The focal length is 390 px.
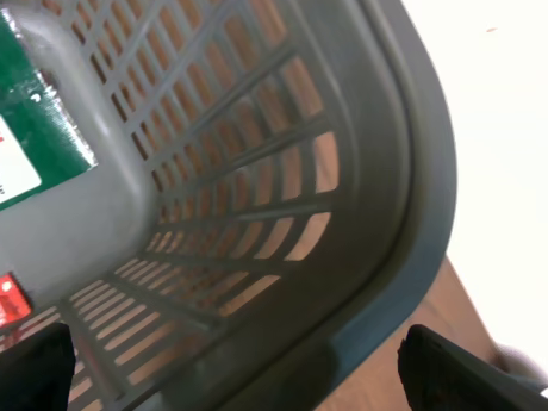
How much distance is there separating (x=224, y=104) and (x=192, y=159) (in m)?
0.068

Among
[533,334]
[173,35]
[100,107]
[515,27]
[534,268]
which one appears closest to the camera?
[173,35]

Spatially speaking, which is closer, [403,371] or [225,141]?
[403,371]

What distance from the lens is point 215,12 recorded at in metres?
0.196

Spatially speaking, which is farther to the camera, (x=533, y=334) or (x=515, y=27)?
(x=533, y=334)

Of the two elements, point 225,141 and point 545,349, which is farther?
point 545,349

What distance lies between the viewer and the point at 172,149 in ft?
0.963

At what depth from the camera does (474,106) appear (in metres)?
0.453

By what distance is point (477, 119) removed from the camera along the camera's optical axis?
45.8 centimetres

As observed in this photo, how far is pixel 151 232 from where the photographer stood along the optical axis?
12.80 inches

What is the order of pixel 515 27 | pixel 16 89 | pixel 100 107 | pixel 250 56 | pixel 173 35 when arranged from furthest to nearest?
pixel 515 27
pixel 100 107
pixel 16 89
pixel 173 35
pixel 250 56

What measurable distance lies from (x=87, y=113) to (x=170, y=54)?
116 mm

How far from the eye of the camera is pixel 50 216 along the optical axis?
28.3 centimetres

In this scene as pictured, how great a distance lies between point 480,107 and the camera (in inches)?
17.69

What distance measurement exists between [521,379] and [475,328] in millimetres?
82

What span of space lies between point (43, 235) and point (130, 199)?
73mm

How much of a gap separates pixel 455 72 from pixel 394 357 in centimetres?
34.7

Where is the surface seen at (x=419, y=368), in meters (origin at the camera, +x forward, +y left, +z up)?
(0.090, -0.032, -0.037)

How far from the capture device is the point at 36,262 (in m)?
0.275

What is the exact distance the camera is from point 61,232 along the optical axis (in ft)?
0.940

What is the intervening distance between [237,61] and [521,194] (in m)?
0.402

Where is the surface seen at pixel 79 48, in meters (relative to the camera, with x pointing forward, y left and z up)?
(0.302, 0.160, 0.129)

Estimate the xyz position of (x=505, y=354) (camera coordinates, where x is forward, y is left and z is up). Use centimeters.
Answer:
(60.2, -33.9, -22.0)
